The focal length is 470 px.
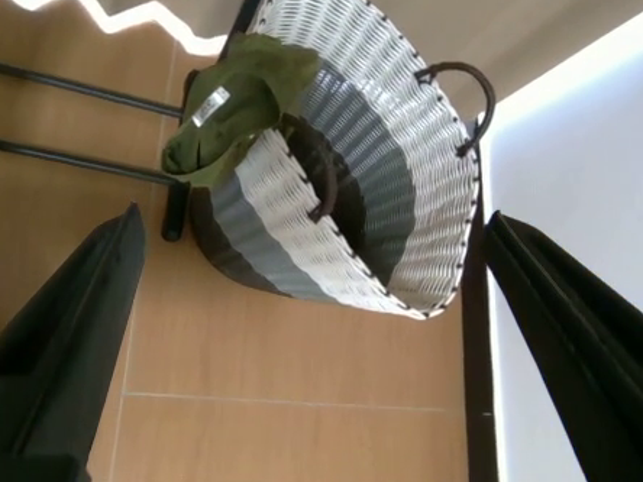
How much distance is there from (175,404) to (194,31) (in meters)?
0.733

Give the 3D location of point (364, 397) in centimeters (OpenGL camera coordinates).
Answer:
(8.9, -32.9, -98.9)

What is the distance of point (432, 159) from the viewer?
0.755 meters

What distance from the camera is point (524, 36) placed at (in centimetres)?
101.0

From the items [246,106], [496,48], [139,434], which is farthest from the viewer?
[496,48]

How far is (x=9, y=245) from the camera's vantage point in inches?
28.98

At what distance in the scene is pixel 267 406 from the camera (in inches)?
34.92

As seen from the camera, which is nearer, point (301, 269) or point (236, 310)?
point (301, 269)

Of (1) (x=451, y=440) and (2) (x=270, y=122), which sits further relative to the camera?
(1) (x=451, y=440)

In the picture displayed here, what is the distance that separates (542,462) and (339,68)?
836mm

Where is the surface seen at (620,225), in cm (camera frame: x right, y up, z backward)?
(53.6, 2.8, -88.2)

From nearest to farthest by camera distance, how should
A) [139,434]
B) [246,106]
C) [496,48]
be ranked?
[246,106]
[139,434]
[496,48]

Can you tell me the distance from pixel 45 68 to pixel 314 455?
878 millimetres

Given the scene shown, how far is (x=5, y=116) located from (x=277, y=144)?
1.842 feet

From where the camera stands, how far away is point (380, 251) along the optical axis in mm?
832

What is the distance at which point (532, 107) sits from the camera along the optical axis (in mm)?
1084

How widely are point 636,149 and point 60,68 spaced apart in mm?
1037

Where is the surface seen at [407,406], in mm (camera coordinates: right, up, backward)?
(187, -361, -1034)

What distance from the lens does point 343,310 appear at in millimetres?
1001

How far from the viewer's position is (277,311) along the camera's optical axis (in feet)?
3.052

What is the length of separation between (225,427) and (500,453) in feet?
1.950

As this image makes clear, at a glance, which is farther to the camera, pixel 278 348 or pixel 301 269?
pixel 278 348

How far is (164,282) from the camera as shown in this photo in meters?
0.839
